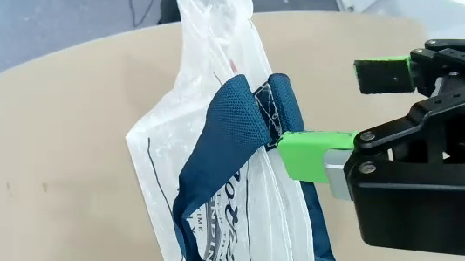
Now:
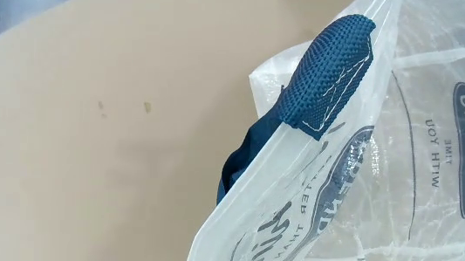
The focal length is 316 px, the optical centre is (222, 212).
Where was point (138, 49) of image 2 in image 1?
[35, 136]
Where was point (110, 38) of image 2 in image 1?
[12, 126]
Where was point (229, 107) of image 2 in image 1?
[113, 185]
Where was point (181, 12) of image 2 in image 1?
[71, 99]
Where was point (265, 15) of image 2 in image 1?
[144, 96]
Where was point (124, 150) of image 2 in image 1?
[28, 228]
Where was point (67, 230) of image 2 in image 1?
out of view
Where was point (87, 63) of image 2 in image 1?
out of view
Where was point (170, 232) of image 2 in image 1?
out of view
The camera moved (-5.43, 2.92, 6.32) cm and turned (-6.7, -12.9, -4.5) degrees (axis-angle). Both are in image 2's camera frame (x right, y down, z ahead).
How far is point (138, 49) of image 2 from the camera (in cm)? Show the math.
Same point in image 1: (35, 136)
Lens distortion: too large to triangulate
Depth: about 32.9 cm
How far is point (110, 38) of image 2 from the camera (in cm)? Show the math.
Same point in image 1: (12, 126)
Lens distortion: too large to triangulate
Depth: about 32.4 cm
